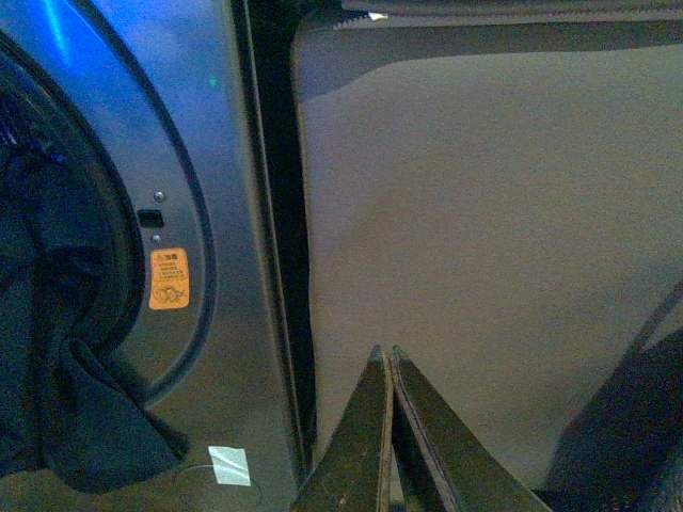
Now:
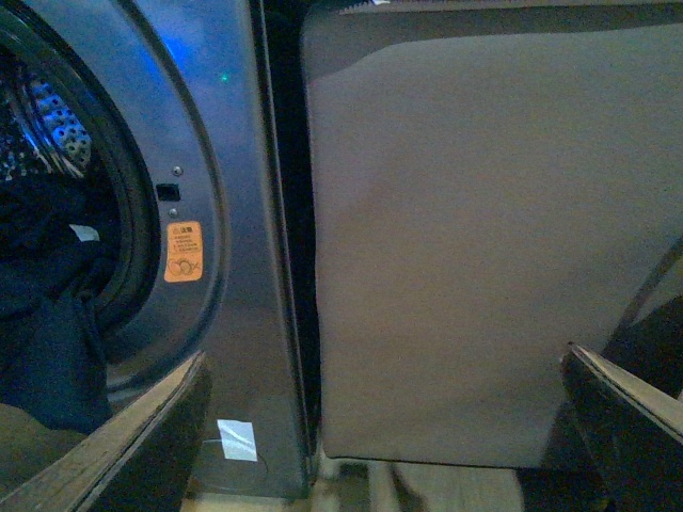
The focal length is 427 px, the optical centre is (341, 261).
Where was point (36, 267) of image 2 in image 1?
[13, 293]
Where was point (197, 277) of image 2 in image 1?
[185, 304]
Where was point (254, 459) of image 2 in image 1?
[247, 483]
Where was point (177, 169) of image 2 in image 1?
[159, 194]
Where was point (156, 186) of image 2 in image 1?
[137, 212]
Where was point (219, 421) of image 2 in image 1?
[210, 448]
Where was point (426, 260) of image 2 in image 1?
[426, 285]
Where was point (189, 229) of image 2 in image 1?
[174, 256]
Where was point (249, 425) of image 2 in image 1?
[241, 451]
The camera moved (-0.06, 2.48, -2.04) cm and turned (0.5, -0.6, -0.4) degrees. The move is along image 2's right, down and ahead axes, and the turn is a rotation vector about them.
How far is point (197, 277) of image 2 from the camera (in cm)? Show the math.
Match in image 1: (185, 304)
Lens distortion: small
Without the rotation = (185, 304) rotated by (-0.5, 0.6, 0.4) degrees = (190, 307)
Disparity in y = 307 - 277 = 30 px
Pixels from centre = 307 - 261 = 46 px
Depth = (focal length × move down - pixels from centre × move ahead) / disparity = (427 × 2.48 - 46 × (-2.04)) / 30 = (1058.96 - (-93.84)) / 30 = 1152.8 / 30 = 38.4 cm
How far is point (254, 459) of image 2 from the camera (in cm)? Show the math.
Match in image 1: (247, 483)
Lens distortion: small
Without the rotation = (247, 483) rotated by (-0.5, 0.6, 0.4) degrees = (250, 487)
Disparity in y = 487 - 459 = 28 px
Pixels from centre = 487 - 261 = 226 px
Depth = (focal length × move down - pixels from centre × move ahead) / disparity = (427 × 2.48 - 226 × (-2.04)) / 28 = (1058.96 - (-461.04)) / 28 = 1520 / 28 = 54.3 cm
